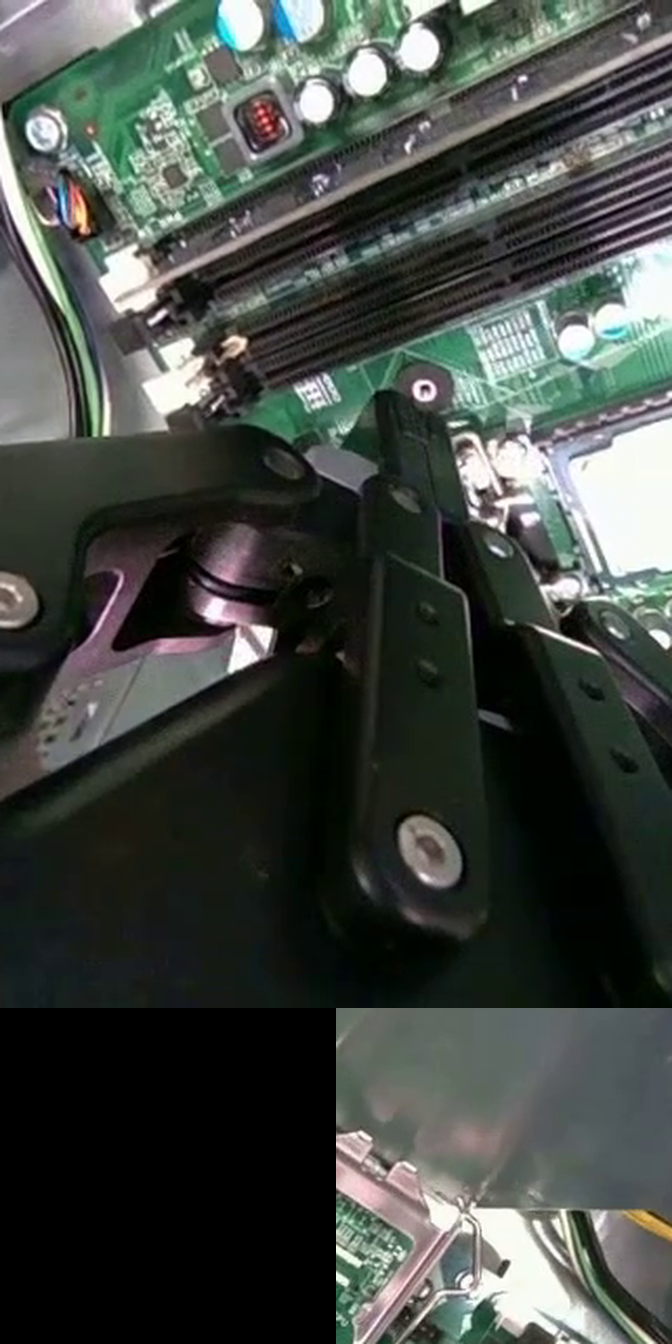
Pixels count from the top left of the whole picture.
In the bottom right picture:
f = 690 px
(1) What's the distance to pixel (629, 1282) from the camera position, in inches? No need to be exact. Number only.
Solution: 8
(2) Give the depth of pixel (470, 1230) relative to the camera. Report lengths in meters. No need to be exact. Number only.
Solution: 0.19
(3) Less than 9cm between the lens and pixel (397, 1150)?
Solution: No
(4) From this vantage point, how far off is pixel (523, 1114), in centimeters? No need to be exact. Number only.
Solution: 9
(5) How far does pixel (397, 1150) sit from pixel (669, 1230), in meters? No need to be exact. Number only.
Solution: 0.06
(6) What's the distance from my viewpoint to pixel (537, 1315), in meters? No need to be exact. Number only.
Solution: 0.19
